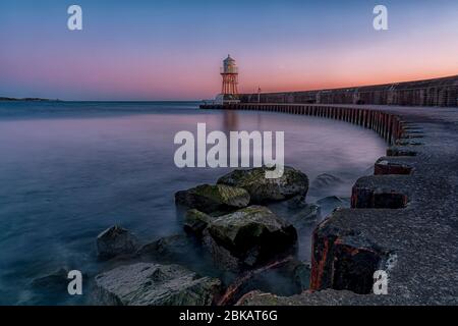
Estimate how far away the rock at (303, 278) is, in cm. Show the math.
Opposite edges: (302, 261), (301, 291)
Actual size ≈ 31.4 cm
Size in the image = √((302 - 301)² + (291 - 261)²) = 30 px
Focal length ≈ 340 px
Distance = focal length · actual size / size in the image = 340 · 31.4 / 30 = 355.9 cm
